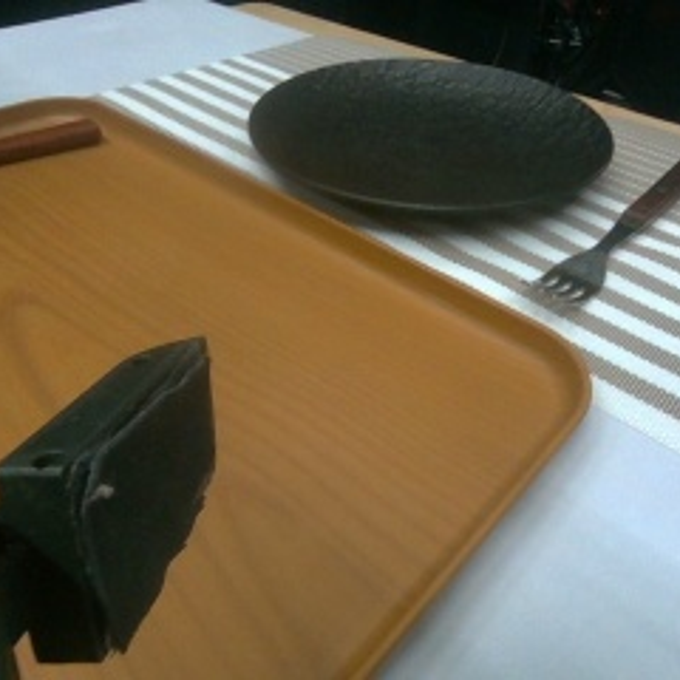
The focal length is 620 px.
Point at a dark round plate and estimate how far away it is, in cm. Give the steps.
Location: (403, 134)
Opposite edges: (253, 136), (610, 136)
Size in pixels = 610 - 253 = 357 px
Actual size ≈ 20.3 cm
Depth = focal length · actual size / size in pixels = 620 · 20.3 / 357 = 35.3 cm
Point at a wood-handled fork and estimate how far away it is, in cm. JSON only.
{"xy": [570, 281], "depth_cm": 28.1}
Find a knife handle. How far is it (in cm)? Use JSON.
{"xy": [69, 134], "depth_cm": 35.0}
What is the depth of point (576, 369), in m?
0.224
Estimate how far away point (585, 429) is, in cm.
21.8
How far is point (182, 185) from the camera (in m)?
0.327
